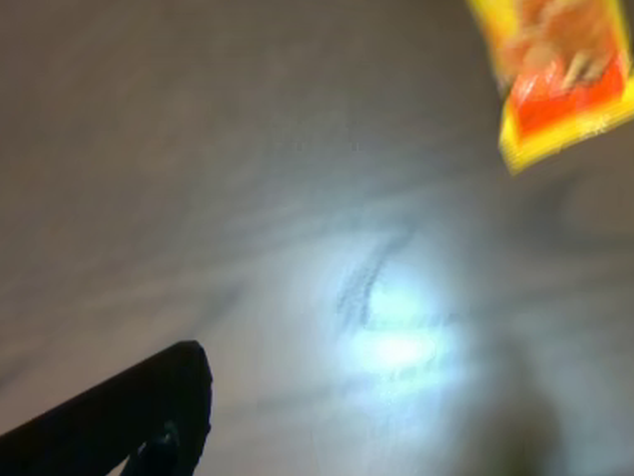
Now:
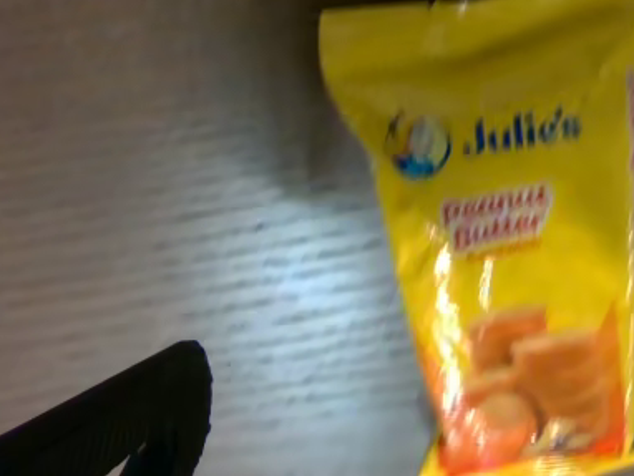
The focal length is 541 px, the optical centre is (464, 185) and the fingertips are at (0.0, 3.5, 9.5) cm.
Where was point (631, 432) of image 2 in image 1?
[625, 67]
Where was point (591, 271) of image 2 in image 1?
out of view
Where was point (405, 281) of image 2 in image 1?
out of view
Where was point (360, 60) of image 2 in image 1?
out of view
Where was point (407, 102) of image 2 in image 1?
out of view
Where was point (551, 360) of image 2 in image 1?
[565, 17]
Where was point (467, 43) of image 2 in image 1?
out of view
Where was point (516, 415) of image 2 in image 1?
[551, 57]
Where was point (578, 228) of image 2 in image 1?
out of view
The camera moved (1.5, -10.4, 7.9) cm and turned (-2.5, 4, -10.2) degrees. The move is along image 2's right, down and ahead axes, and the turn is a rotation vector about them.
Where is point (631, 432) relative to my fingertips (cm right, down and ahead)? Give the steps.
In image 1: (625, 67)
Lens distortion: small
Corrected for the turn = (625, 67) rotated by (2.5, -4, 10.2) degrees = (606, 72)
Parallax in y = 72 - 432 = -360 px
Pixels from centre = 72 - 185 = -113 px
Depth = (focal length * move down - pixels from centre * move ahead) / parallax = (541 * (-10.4) - (-113) * 7.9) / (-360) = (-5626.4 - (-892.7)) / (-360) = -4733.7 / (-360) = 13.1 cm
Right of the camera = (x - centre x) * depth / focal length = (631 - 464) * 13.1 / 541 = 4.0 cm
Down from the camera = (y - centre y) * depth / focal length = (432 - 185) * 13.1 / 541 = 6.0 cm
From the fingertips = (right, down, depth) - fingertips = (4.0, 6.0, 13.1) - (0.0, 3.5, 9.5) = (4.0, 2.5, 3.6) cm
Between the fingers? no
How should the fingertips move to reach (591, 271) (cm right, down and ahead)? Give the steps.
In image 1: out of view, so can't triangulate
Depth by eye ~ 11.5 cm
Right of the camera = (x - centre x) * depth / focal length = (591 - 464) * 11.5 / 541 = 2.7 cm
Down from the camera = (y - centre y) * depth / focal length = (271 - 185) * 11.5 / 541 = 1.8 cm
From the fingertips = (right, down, depth) - fingertips = (2.7, 1.8, 11.5) - (0.0, 3.5, 9.5) = (2.7, -1.7, 2.0) cm
Between the fingers? no
